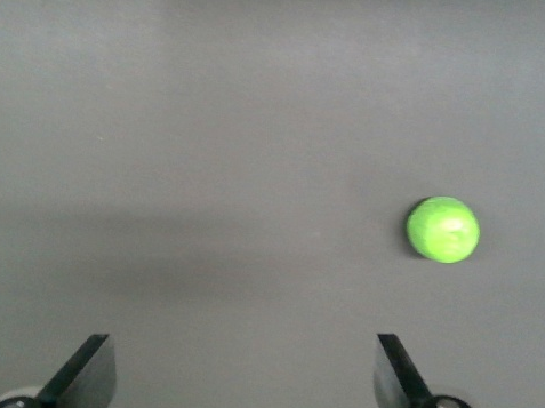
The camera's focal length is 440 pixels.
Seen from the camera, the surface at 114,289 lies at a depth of 57.7 centimetres.
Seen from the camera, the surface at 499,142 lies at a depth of 53.5 centimetres.
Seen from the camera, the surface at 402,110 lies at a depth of 52.7 centimetres.
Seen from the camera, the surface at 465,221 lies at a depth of 49.3 centimetres.
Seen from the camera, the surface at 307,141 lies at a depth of 53.5 centimetres.
